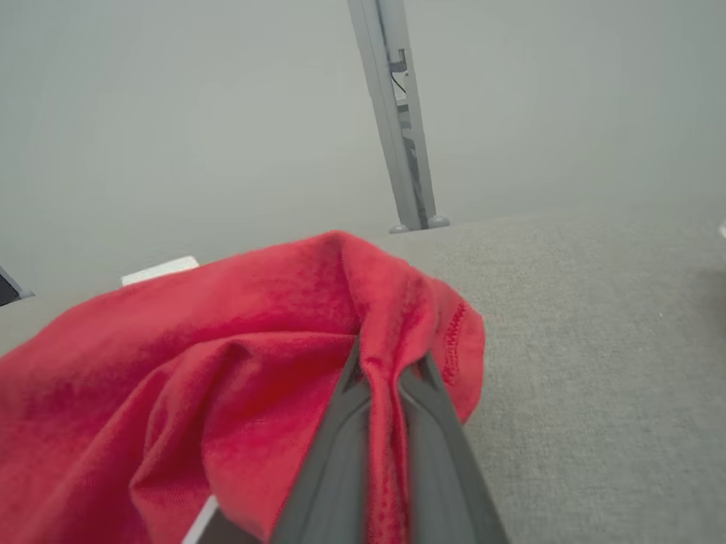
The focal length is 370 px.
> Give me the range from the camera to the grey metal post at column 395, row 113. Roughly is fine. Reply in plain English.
The grey metal post at column 395, row 113 sits about 60 centimeters away.
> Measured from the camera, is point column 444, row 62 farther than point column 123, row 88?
No
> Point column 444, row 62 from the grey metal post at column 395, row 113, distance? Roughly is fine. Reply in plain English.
Somewhere around 10 centimeters.
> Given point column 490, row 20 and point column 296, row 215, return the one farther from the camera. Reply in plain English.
Point column 296, row 215, it's more distant.
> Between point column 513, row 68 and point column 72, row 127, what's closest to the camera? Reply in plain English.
Point column 513, row 68 is in front.
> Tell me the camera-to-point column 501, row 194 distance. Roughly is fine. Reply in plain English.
That's 64 centimeters.
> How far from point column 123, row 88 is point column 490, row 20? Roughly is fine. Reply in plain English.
Approximately 58 centimeters.
